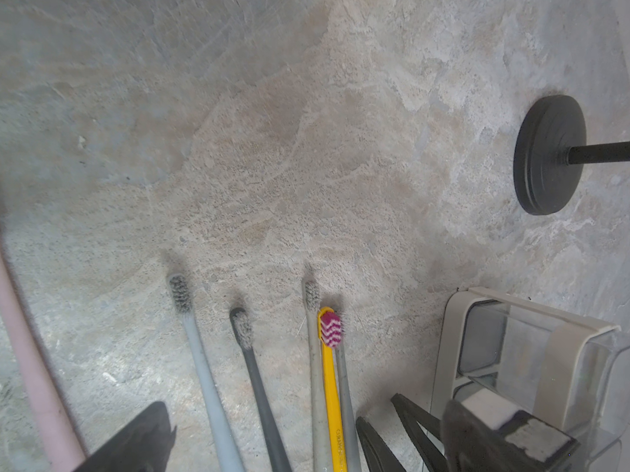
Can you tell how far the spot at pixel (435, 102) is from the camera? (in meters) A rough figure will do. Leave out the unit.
0.23

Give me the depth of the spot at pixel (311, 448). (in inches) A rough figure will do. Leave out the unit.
9

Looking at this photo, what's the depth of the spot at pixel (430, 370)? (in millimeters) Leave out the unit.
275

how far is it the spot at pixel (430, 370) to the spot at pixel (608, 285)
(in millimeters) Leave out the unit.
397

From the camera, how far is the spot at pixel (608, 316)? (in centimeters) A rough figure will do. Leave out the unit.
48

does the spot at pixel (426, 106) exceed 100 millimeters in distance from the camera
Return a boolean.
True

